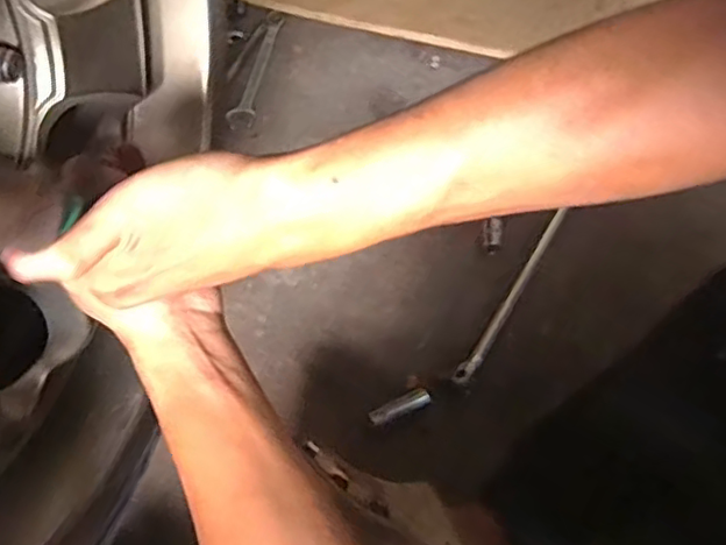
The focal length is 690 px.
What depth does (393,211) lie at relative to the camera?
27.7cm

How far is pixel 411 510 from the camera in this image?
1.890 ft

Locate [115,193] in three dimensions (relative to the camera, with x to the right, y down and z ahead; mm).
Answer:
(-95, -30, 257)

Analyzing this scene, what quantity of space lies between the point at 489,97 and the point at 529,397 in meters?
0.601

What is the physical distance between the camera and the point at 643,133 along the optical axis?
9.84 inches

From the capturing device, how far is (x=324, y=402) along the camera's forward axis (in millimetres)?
762

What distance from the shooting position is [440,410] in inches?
31.00

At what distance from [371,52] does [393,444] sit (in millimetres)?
660

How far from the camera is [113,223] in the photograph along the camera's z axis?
0.257 m

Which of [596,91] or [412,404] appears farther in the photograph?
[412,404]

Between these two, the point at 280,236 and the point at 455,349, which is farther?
the point at 455,349

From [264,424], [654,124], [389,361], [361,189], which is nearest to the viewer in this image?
[654,124]

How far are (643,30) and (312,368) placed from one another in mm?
576

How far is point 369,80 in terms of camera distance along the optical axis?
3.553 ft

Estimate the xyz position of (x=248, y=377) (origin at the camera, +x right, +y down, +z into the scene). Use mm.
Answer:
(-56, 52, 333)

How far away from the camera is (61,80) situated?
401mm

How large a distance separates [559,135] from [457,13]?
3.319 feet

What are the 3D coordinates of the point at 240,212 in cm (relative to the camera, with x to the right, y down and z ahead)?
(-5.0, -2.4, 27.6)

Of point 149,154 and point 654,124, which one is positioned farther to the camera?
point 149,154

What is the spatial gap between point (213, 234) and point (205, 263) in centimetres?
1.6

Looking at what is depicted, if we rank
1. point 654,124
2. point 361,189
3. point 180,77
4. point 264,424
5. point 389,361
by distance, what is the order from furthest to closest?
point 389,361 → point 180,77 → point 264,424 → point 361,189 → point 654,124

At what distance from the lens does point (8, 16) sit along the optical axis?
14.65 inches
